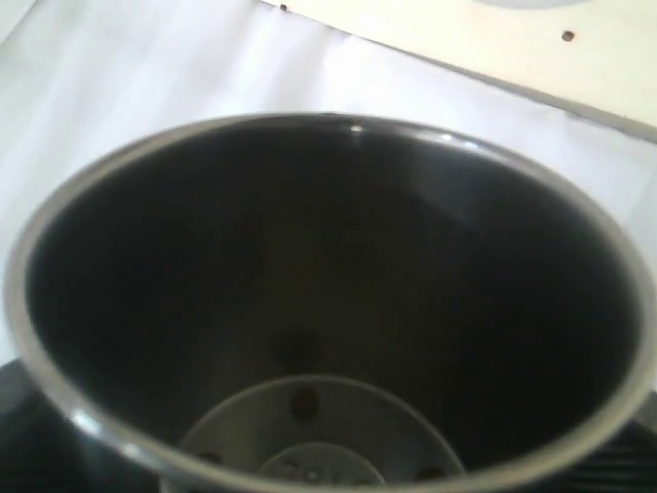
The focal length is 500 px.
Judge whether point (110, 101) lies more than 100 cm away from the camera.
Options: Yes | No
No
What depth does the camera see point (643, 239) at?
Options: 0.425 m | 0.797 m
0.425 m
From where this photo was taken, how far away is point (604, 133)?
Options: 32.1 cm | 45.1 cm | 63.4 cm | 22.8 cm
45.1 cm
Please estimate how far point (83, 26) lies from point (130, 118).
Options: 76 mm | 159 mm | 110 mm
159 mm
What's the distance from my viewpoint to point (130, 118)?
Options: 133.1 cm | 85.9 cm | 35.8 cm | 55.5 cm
55.5 cm
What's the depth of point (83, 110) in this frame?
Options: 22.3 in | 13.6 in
22.3 in
